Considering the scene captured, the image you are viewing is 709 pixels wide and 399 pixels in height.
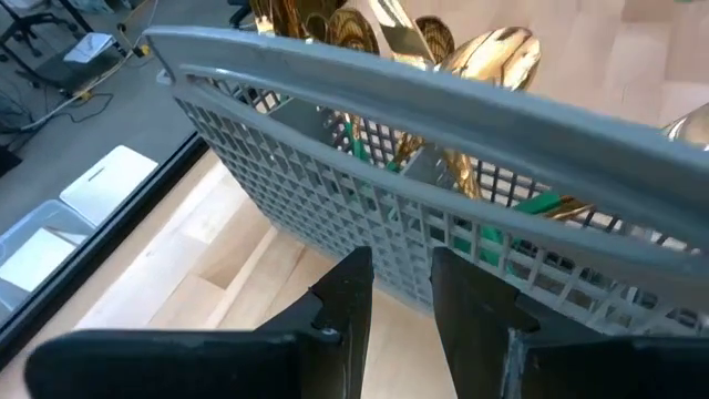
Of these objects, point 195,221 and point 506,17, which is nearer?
point 195,221

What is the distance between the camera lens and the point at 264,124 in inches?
6.84

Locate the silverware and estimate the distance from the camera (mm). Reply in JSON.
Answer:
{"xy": [465, 67], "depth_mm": 173}

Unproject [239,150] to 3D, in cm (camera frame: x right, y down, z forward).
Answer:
(-7.1, -3.2, 21.5)

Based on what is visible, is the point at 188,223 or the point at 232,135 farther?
the point at 188,223

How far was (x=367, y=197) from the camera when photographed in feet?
0.55

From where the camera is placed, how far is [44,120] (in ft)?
8.32

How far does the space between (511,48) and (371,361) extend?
0.687ft

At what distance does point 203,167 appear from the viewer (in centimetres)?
41.3

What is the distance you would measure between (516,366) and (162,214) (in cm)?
40.2

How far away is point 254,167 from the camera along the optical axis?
0.746 ft

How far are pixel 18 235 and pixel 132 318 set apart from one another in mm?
1550

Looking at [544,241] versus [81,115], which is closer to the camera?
[544,241]

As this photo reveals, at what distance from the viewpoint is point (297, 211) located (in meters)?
0.25

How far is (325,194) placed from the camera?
191 mm

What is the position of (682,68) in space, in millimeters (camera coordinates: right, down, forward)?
(315, -131, 344)

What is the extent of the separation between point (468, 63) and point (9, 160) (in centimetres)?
309.1

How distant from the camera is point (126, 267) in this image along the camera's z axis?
1.140 ft
